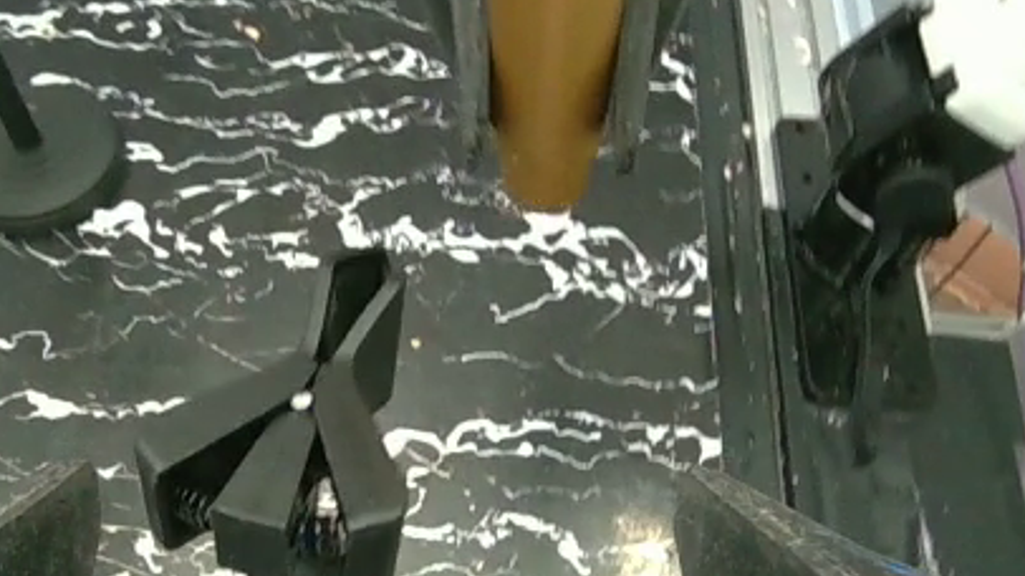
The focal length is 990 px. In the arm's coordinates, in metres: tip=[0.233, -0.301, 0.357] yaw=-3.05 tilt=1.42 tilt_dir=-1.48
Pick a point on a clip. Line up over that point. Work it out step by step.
Clip: pixel (304, 476)
Going straight down, the gripper lands at: (389, 557)
Gap right in the picture: about -0.016 m
Gap up in the picture: about 0.015 m
Picture right, in the arm's axes = (cos(yaw), sin(yaw)) = (cos(-3.05), sin(-3.05)) = (-0.996, -0.091)
Picture up, in the arm's axes = (-sin(yaw), cos(yaw)) = (0.091, -0.996)
Move = gap right * picture right + gap up * picture up = -0.016 * (-0.996, -0.091) + 0.015 * (0.091, -0.996) = (0.017, -0.013) m
Goal = tip + move = (0.233, -0.301) + (0.017, -0.013) = (0.250, -0.314) m
Length of the move = sqrt(0.017^2 + (-0.013)^2) = 0.021 m
Lined up before moving (within 0.02 m)? 0.021 >= 0.02, so no
